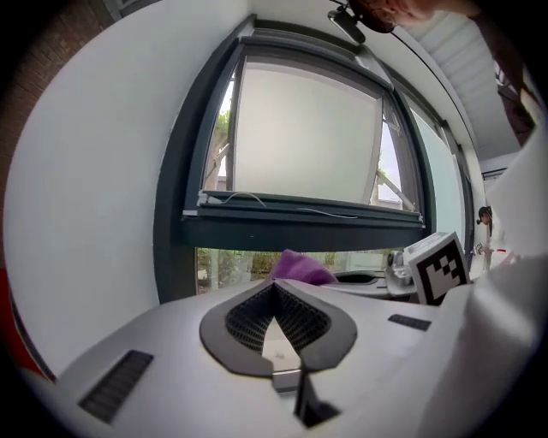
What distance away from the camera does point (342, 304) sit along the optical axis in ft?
0.206

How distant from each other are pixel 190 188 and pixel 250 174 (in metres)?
0.382

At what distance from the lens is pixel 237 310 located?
0.214 feet

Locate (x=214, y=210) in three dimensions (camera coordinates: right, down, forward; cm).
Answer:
(-12.2, -1.7, 25.2)

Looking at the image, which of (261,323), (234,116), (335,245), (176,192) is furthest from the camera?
(234,116)

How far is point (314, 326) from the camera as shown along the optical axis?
6.2cm

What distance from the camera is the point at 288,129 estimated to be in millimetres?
540

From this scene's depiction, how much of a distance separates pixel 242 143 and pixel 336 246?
22.61 inches

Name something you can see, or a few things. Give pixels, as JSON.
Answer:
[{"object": "purple cloth", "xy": [300, 267]}]

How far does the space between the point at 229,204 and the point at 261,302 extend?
0.210 meters

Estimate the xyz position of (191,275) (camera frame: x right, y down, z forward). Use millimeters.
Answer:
(-227, 157, 303)

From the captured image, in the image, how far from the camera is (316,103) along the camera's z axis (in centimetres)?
50.0

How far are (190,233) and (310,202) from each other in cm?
27.9

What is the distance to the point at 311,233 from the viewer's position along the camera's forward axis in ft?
0.971

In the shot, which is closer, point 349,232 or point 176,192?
point 176,192

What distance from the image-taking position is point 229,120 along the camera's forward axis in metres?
0.486

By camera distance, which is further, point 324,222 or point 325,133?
point 325,133

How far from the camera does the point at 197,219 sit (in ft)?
0.846
